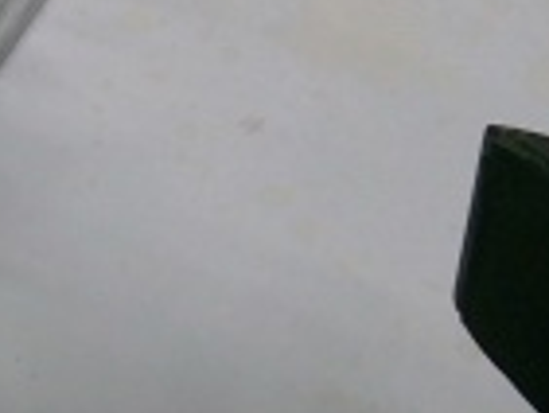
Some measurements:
How far back from the lens is the point at (539, 294)? Give it in millimetres. Leave out the unit.
Answer: 94
Depth estimate for the point at (223, 379), please. Give it in millimetres. Leave out the unit.
Answer: 173
Tell me how far it is between the point at (344, 395) and the point at (223, 379). Give it in millimetres. Leave out the unit.
Answer: 24
Quick one: the point at (290, 40) nearer the lens than the point at (344, 395)? (yes/no)
Answer: no
farther from camera: the point at (301, 348) or the point at (430, 138)?
Answer: point at (430, 138)
Find the distance between the point at (290, 227) and the camera. Give it in millimetres. Leave out the unit.
Answer: 196
Using depth, how far is the point at (430, 138) from the point at (539, 294)? Give it in millimetres. Leave out the unit.
Answer: 129
